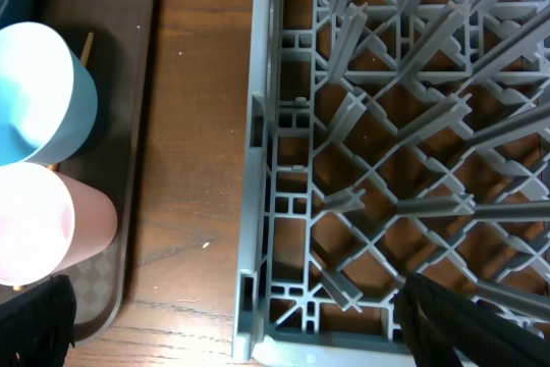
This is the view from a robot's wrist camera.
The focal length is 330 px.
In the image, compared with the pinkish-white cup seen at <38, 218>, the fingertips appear lower.
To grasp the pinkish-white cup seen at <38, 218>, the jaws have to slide left.
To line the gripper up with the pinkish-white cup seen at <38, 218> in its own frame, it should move 150mm left and 60mm down.
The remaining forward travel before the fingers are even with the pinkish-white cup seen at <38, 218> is 146mm.
